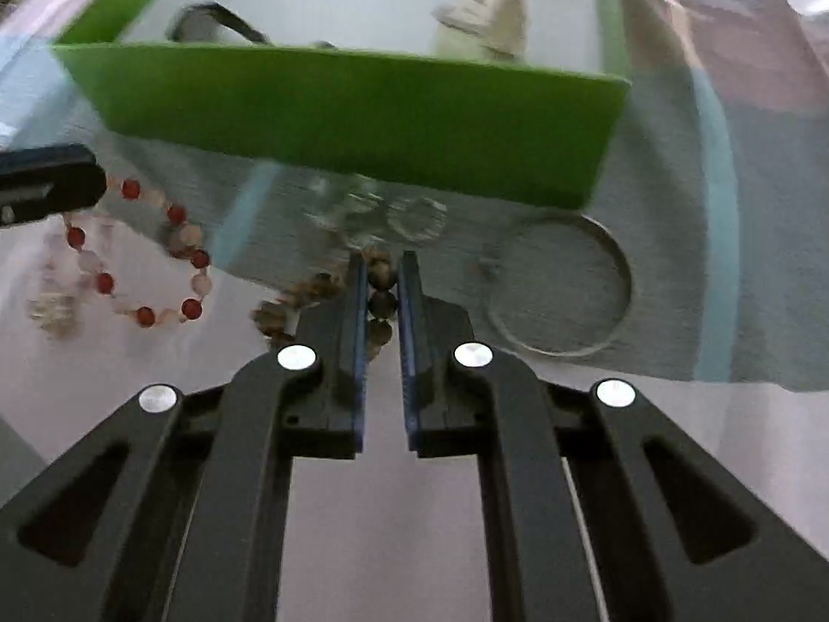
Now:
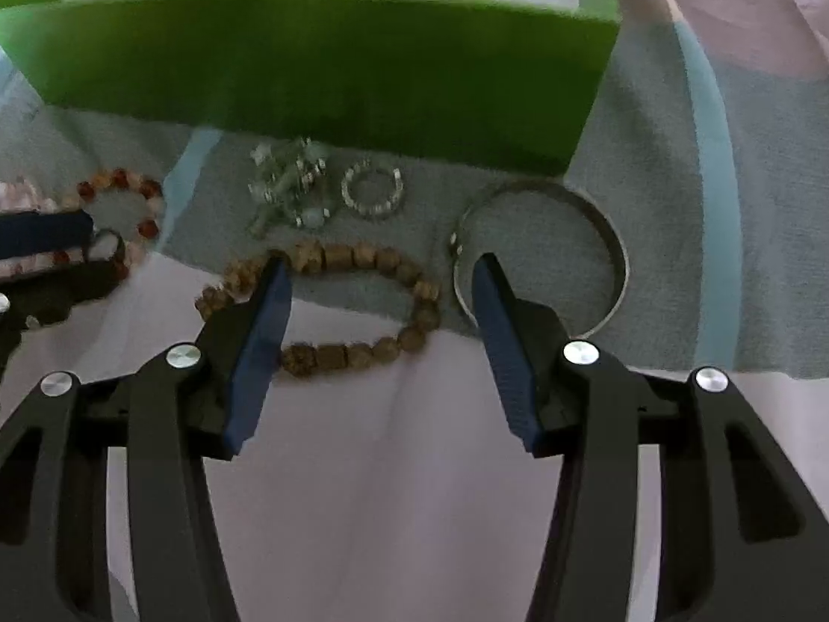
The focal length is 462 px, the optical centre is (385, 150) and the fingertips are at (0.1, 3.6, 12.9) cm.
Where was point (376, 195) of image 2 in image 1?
[420, 223]
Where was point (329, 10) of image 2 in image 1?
[381, 67]
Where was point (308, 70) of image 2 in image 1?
[365, 119]
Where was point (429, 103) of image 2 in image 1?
[469, 148]
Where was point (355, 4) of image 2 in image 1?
[404, 64]
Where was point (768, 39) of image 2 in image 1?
[778, 78]
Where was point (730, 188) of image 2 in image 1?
[732, 219]
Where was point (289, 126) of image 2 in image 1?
[342, 162]
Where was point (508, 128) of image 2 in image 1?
[537, 169]
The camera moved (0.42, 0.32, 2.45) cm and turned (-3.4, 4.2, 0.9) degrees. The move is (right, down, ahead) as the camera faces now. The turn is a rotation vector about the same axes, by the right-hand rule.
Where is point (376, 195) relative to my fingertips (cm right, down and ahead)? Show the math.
In image 1: (420, 223)
Lens distortion: small
Without the rotation = (420, 223) rotated by (3.4, -4.2, -0.9) degrees = (387, 195)
Parallax in x = 387 - 376 = 11 px
Pixels from centre = 387 - 385 = 2 px
Depth = (focal length * move right - pixels from centre * move ahead) / parallax = (462 * 0.42 - 2 * 2.45) / 11 = (194.04 - 4.9) / 11 = 189.14 / 11 = 17.2 cm
Right of the camera = (x - centre x) * depth / focal length = (376 - 385) * 17.2 / 462 = -0.3 cm
Down from the camera = (y - centre y) * depth / focal length = (195 - 150) * 17.2 / 462 = 1.7 cm
From the fingertips = (right, down, depth) - fingertips = (-0.3, 1.7, 17.2) - (0.1, 3.6, 12.9) = (-0.4, -1.9, 4.3) cm
Would the fingertips close on that exact spot? no
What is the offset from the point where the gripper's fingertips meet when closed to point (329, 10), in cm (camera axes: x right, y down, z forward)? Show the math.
In image 1: (381, 67)
Lens distortion: too large to triangulate
Depth by eye: about 11.7 cm
Right of the camera: about -1.5 cm
Down from the camera: about -3.7 cm
From the fingertips = (right, down, depth) - fingertips = (-1.5, -3.7, 11.7) - (0.1, 3.6, 12.9) = (-1.6, -7.3, -1.2) cm
Would the fingertips close on that exact spot? no
